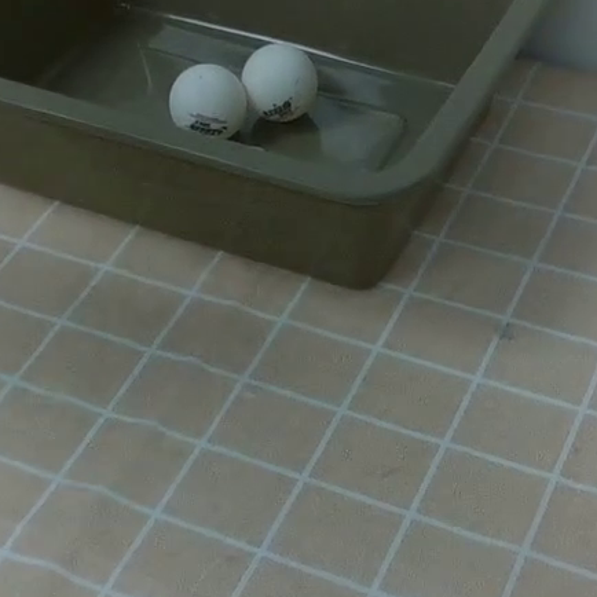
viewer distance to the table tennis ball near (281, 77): 64.3 cm.
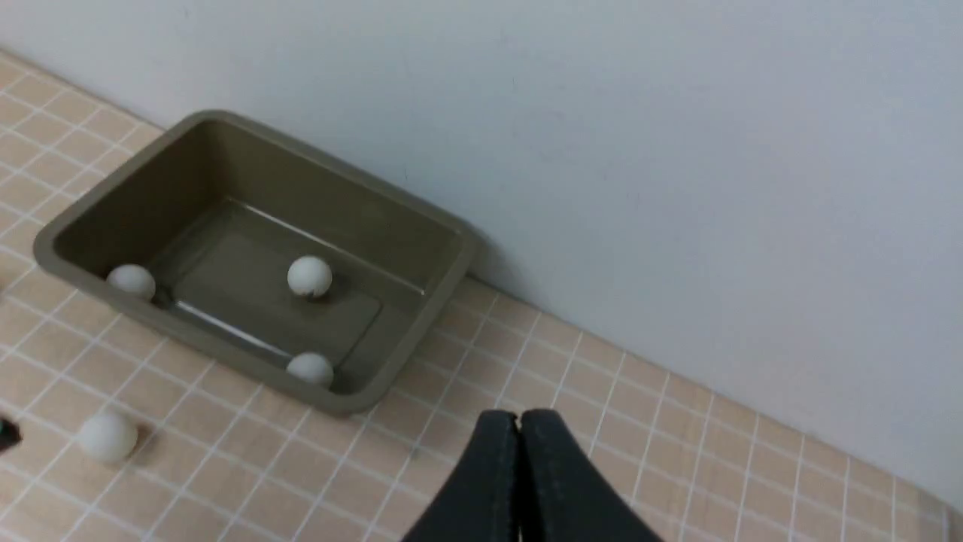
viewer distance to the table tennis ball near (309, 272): 62.8 cm.
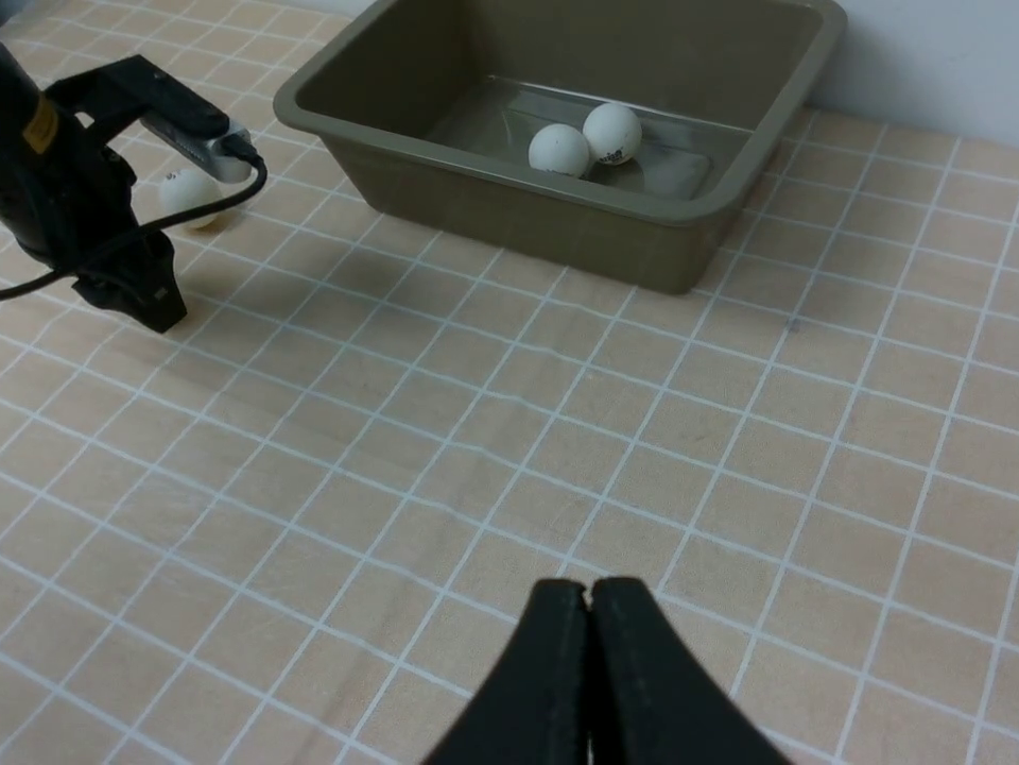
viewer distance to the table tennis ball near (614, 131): 63.4 cm.
